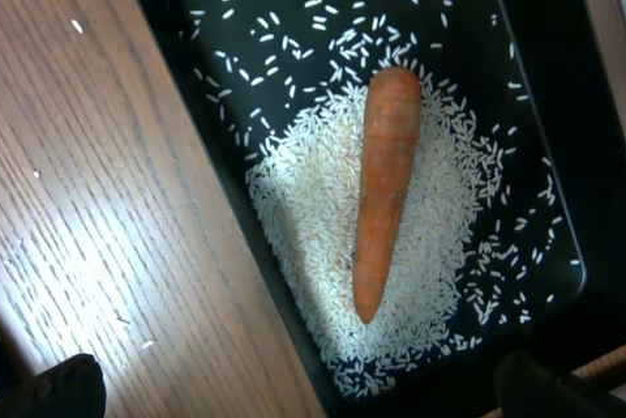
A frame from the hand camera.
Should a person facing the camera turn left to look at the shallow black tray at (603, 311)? yes
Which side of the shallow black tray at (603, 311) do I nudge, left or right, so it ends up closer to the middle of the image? right
